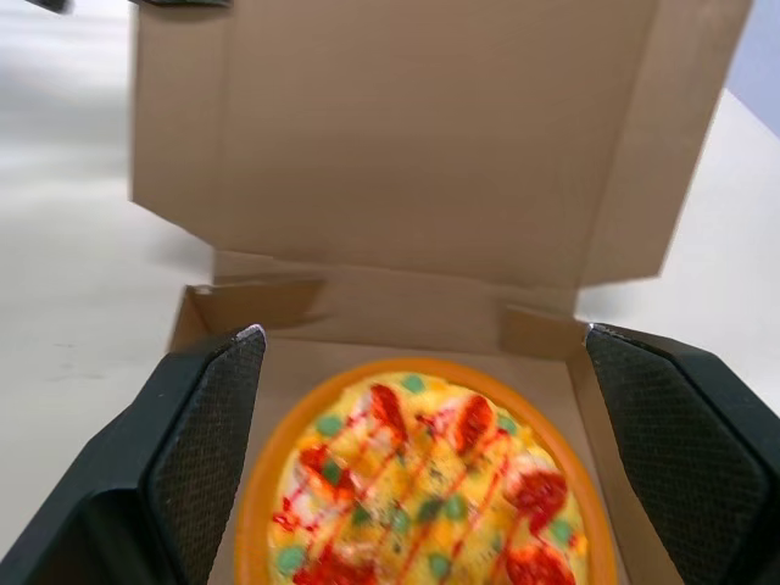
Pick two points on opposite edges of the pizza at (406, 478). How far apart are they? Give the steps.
Physical size ≈ 13.0 cm
Edge pixels: (280, 478), (566, 478)
Size in pixels = 566 - 280 = 286 px
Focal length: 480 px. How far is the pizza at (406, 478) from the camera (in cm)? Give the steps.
Distance from the camera = focal length × physical size / size in pixels = 480 × 13.0 / 286 = 21.8 cm
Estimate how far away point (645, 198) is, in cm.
23.5
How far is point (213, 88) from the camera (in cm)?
20.5
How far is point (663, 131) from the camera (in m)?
0.221
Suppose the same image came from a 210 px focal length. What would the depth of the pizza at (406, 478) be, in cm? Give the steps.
Distance from the camera = focal length × physical size / size in pixels = 210 × 13.0 / 286 = 9.5 cm
